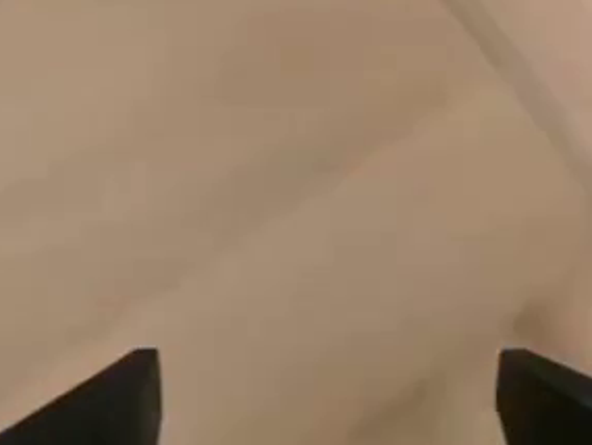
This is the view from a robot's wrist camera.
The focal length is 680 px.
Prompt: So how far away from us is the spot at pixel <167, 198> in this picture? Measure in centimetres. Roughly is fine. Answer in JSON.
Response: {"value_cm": 22}

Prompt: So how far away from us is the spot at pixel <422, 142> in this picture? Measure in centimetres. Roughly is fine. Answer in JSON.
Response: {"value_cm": 23}

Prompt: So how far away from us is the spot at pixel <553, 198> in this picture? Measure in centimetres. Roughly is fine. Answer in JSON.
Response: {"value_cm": 22}

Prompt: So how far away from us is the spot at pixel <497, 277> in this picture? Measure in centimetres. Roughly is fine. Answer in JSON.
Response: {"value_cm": 22}

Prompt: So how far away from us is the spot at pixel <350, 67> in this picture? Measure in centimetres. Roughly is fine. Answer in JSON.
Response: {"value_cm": 23}

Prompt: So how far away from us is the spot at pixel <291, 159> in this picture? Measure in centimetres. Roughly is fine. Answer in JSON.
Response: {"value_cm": 23}

